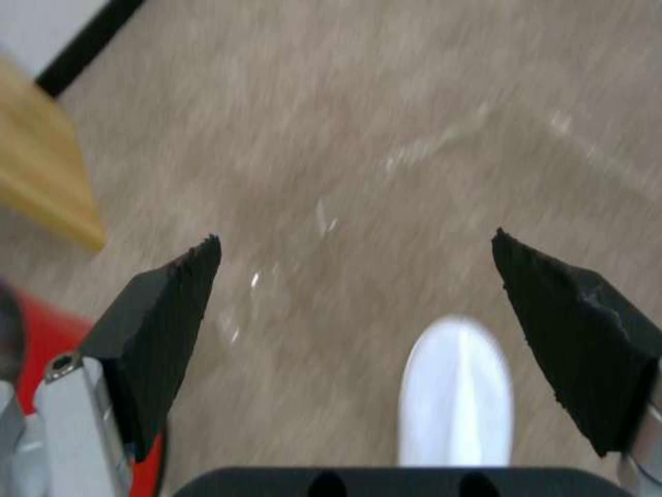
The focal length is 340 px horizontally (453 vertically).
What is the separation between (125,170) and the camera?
2.252 ft

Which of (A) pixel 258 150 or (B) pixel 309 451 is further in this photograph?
(A) pixel 258 150

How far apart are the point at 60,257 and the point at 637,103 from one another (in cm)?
96.3

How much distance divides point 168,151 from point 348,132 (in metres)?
0.375

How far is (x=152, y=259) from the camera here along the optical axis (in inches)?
23.04

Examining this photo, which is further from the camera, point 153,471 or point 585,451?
point 153,471

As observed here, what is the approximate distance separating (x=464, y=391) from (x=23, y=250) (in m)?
0.883

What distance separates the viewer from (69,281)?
63.1 cm

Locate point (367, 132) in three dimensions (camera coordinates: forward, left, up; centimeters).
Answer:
(53.7, -5.4, 14.2)

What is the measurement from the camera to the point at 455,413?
36.2 cm

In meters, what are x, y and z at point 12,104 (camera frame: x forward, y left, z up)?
(0.537, 0.521, 0.177)

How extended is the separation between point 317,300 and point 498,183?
26.8 centimetres

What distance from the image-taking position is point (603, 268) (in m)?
0.373

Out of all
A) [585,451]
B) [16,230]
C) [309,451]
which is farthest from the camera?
[16,230]

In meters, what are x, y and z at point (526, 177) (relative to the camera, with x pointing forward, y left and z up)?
(0.431, -0.249, 0.071)

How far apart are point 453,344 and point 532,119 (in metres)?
0.258

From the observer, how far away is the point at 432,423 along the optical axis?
14.47 inches

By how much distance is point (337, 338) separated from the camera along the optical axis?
1.440ft

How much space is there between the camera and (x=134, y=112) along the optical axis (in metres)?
0.737

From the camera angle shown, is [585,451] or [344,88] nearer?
[585,451]

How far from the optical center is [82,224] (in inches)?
22.41

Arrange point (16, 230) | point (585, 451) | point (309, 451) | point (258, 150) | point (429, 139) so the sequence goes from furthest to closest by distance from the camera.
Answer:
point (16, 230)
point (258, 150)
point (429, 139)
point (309, 451)
point (585, 451)

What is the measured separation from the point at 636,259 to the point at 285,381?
0.421 metres
